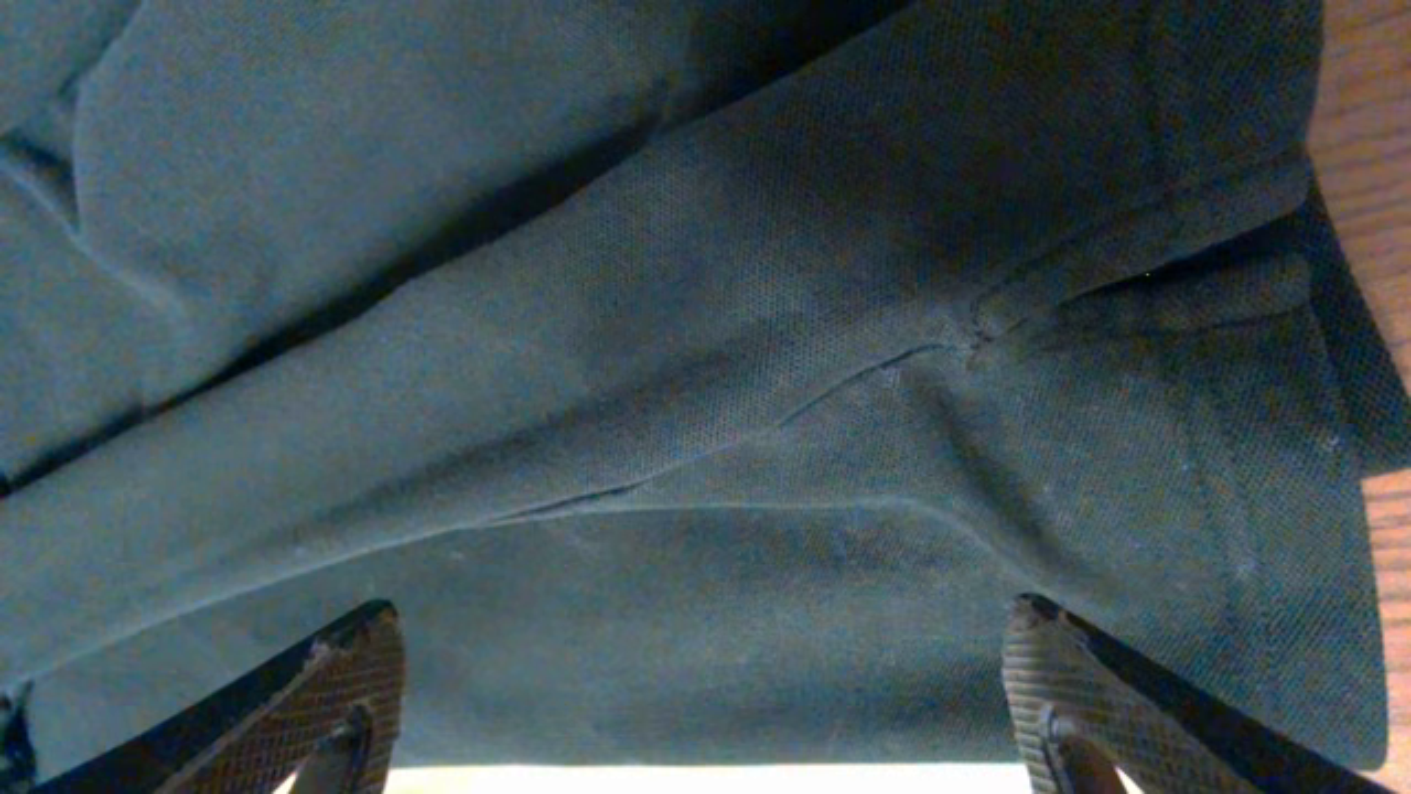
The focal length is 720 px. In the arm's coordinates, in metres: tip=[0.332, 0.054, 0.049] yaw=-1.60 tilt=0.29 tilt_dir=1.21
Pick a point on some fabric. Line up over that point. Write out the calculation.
Fabric: pixel (693, 338)
Where the gripper would land: (776, 476)
Gap right in the image ≈ -0.016 m
Gap up in the image ≈ 0.029 m
Image right, in the arm's axes = (cos(yaw), sin(yaw)) = (cos(-1.60), sin(-1.60)) = (-0.029, -1.000)
Image up, in the arm's axes = (-sin(yaw), cos(yaw)) = (1.000, -0.029)
Move = gap right * image right + gap up * image up = -0.016 * (-0.029, -1.000) + 0.029 * (1.000, -0.029) = (0.029, 0.015) m
New position = tip + move = (0.332, 0.054) + (0.029, 0.015) = (0.361, 0.069) m
Distance to move = sqrt(0.029^2 + 0.015^2) = 0.033 m
Lined up before moving (within 0.02 m)? 0.033 >= 0.02, so no
